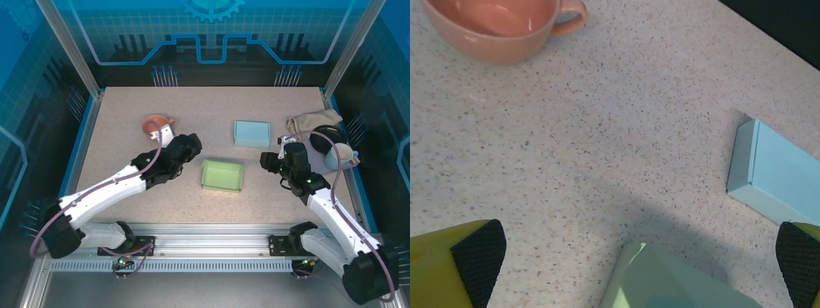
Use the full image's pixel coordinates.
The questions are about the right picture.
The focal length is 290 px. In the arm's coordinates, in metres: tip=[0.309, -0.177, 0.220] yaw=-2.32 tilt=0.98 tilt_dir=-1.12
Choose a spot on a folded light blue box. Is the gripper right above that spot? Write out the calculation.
Folded light blue box: pixel (782, 176)
Going straight down, the gripper lands at: (536, 247)
Offset right in the image ≈ 0.300 m
Offset up in the image ≈ 0.092 m
Image right, in the arm's axes = (cos(yaw), sin(yaw)) = (cos(-2.32), sin(-2.32)) = (-0.681, -0.732)
Image up, in the arm's axes = (-sin(yaw), cos(yaw)) = (0.732, -0.681)
Move = offset right × image right + offset up × image up = 0.300 × (-0.681, -0.732) + 0.092 × (0.732, -0.681) = (-0.137, -0.282) m
Goal = tip + move = (0.309, -0.177) + (-0.137, -0.282) = (0.172, -0.459) m
Distance to move = √((-0.137)² + (-0.282)²) = 0.314 m
Lined up (within 0.02 m)? 0.314 ≥ 0.02, so no
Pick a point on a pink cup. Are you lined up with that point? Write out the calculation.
Pink cup: pixel (486, 3)
Going straight down, the gripper lands at: (536, 247)
Offset right in the image ≈ -0.088 m
Offset up in the image ≈ 0.235 m
Image right, in the arm's axes = (cos(yaw), sin(yaw)) = (cos(-2.32), sin(-2.32)) = (-0.681, -0.732)
Image up, in the arm's axes = (-sin(yaw), cos(yaw)) = (0.732, -0.681)
Move = offset right × image right + offset up × image up = -0.088 × (-0.681, -0.732) + 0.235 × (0.732, -0.681) = (0.232, -0.096) m
Goal = tip + move = (0.309, -0.177) + (0.232, -0.096) = (0.541, -0.273) m
Distance to move = √(0.232² + (-0.096)²) = 0.251 m
Lined up (within 0.02 m)? 0.251 ≥ 0.02, so no
